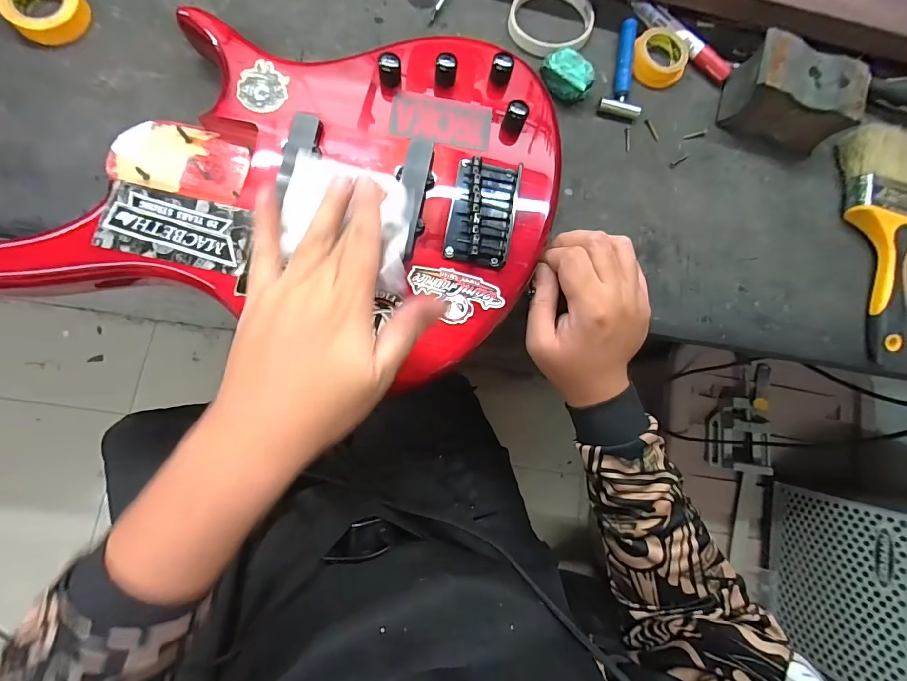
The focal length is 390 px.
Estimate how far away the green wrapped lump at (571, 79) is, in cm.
37.3
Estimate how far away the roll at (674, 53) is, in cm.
39.8
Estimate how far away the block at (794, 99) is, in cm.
37.8
